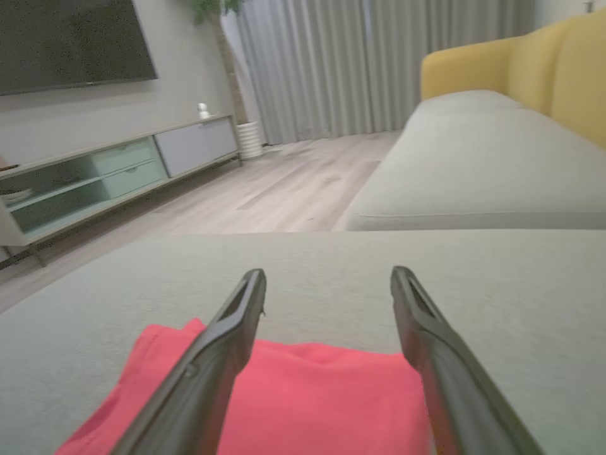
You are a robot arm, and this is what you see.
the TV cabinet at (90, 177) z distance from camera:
198 centimetres.
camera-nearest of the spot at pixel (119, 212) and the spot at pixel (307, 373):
The spot at pixel (307, 373).
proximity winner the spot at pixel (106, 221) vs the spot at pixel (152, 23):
The spot at pixel (106, 221).
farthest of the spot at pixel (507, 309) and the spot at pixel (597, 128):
The spot at pixel (597, 128).
